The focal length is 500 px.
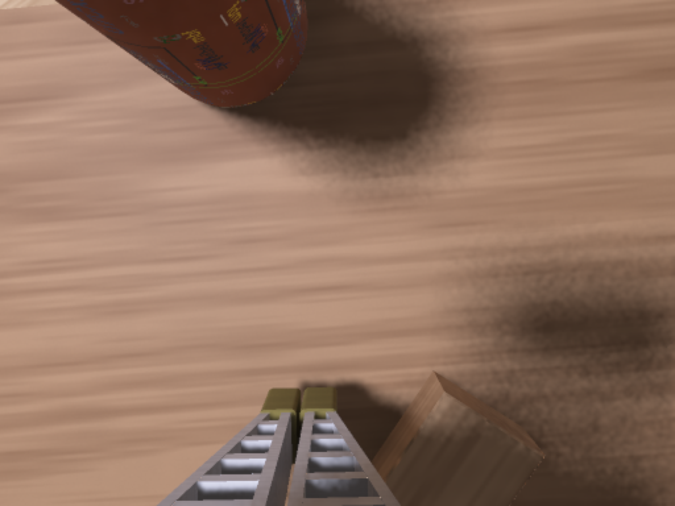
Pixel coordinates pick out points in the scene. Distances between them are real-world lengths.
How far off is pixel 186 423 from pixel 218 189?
3.41 inches

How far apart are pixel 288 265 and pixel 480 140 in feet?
0.262

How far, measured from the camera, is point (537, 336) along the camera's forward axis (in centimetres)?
17.7

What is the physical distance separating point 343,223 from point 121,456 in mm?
119

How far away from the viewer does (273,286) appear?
178mm

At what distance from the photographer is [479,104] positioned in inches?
6.73

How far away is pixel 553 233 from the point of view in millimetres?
174

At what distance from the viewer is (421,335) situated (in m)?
0.178

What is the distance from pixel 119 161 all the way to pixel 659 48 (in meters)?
0.189

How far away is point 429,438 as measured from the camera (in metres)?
0.158

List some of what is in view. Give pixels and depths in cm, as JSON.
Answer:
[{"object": "block", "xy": [455, 451], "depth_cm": 15.9}]

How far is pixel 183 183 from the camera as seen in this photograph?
0.575 ft

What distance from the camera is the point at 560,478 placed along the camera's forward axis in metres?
0.182

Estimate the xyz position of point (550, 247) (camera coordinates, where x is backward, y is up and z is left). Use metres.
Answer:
(-0.175, 0.002, -0.075)

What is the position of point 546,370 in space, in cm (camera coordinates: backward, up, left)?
(-17.8, -4.2, -7.5)
